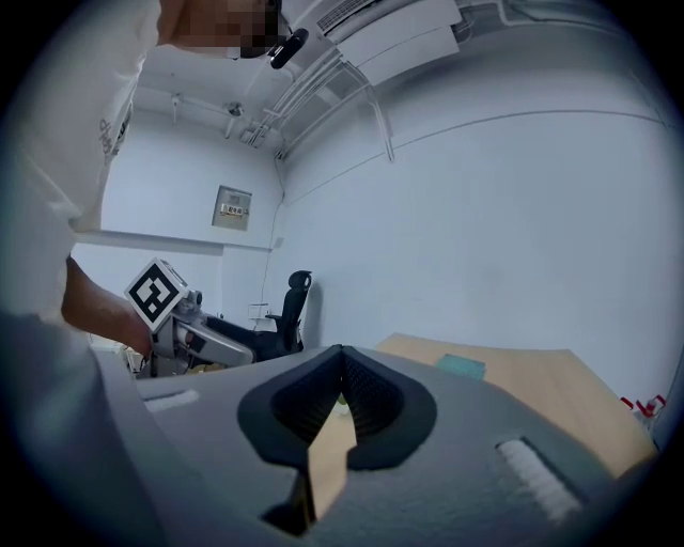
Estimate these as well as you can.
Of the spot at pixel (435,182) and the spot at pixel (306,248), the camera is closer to the spot at pixel (435,182).
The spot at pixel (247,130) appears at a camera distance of 1.5 m.
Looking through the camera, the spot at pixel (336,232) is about 1.4 m away.
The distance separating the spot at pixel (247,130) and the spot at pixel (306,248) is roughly 1.8 m.
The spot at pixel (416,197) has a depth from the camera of 0.9 m.
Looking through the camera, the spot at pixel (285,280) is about 1.9 m away.
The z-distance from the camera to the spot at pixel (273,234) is 2.1 m.
